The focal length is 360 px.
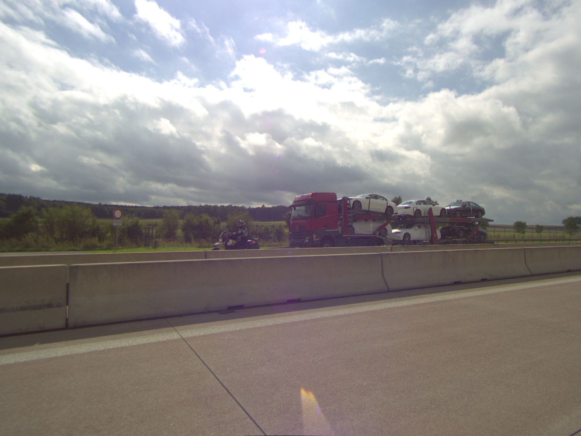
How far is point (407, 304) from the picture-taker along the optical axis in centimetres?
660

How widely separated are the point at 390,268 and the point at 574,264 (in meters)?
8.84

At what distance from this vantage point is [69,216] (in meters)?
57.1

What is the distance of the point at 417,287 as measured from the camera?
26.9ft

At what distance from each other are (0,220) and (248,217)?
42127mm

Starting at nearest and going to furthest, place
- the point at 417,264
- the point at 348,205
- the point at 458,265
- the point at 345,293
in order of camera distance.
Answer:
the point at 345,293, the point at 417,264, the point at 458,265, the point at 348,205

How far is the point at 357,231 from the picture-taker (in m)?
23.1

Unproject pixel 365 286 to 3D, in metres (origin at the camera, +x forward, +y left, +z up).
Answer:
(7.60, -1.59, -1.41)

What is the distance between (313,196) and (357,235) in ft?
12.7

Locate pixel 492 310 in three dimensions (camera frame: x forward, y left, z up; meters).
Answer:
(6.15, -3.46, -1.52)

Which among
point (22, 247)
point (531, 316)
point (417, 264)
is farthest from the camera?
point (22, 247)

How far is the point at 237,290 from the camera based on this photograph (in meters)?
6.18

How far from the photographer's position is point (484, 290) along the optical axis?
315 inches

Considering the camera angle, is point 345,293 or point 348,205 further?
point 348,205

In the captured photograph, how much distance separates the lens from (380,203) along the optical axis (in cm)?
2470

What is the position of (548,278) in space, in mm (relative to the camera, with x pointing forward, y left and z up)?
(9864, -7069, -1601)

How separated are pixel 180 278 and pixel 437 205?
2602cm

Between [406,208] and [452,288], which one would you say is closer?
[452,288]

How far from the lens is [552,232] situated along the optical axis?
60463 millimetres

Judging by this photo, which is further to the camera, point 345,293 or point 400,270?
point 400,270

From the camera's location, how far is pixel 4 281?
4.58m

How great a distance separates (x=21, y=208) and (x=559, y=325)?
223ft

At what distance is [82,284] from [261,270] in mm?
2829
